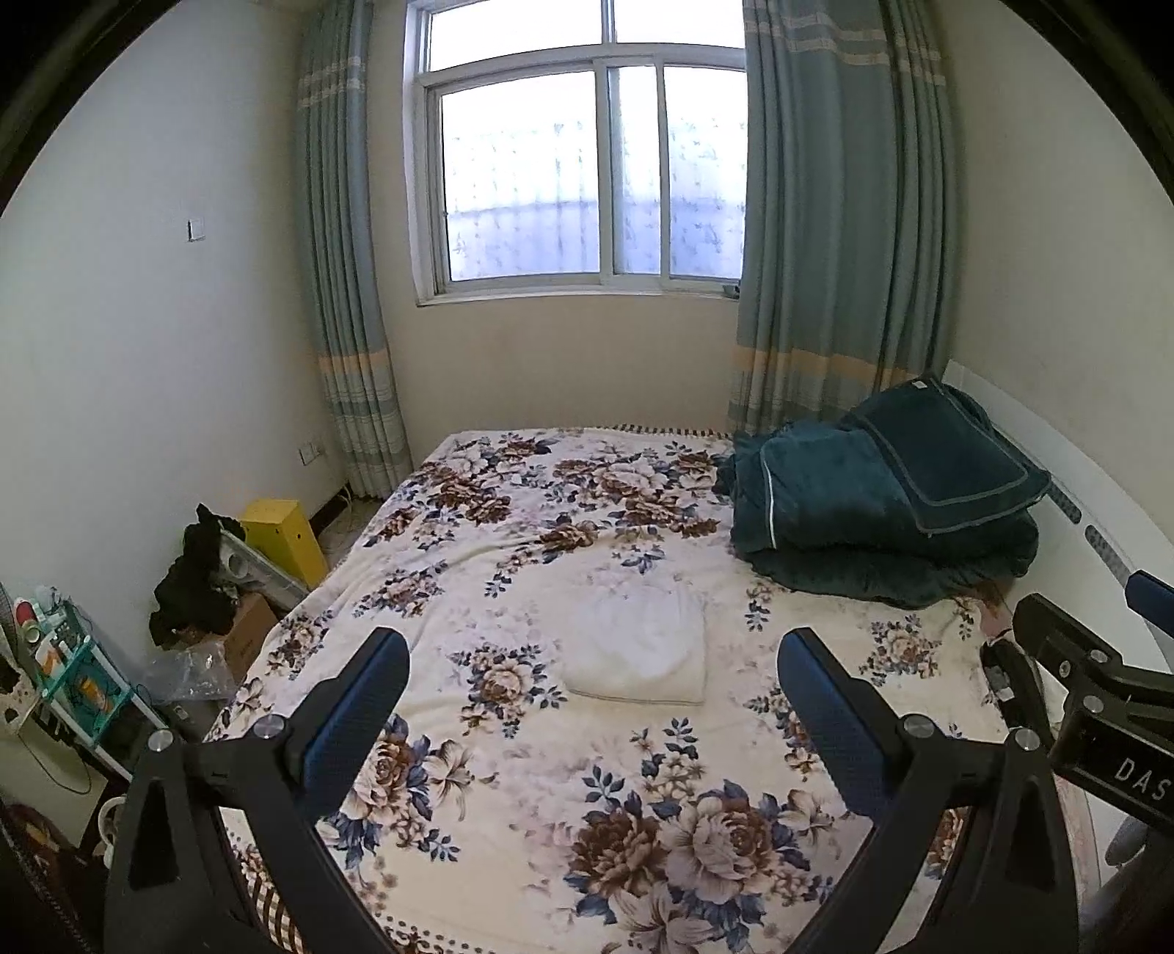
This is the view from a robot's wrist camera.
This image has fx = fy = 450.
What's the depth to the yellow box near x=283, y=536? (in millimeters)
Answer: approximately 1506 millimeters
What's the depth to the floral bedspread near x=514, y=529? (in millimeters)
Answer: approximately 1167 millimeters
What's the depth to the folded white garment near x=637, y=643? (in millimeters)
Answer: approximately 838 millimeters
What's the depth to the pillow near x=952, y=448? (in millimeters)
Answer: approximately 826 millimeters
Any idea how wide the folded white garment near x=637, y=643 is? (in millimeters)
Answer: approximately 276 millimeters
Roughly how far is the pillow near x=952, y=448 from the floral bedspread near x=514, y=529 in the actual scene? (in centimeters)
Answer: approximately 113.9 centimeters
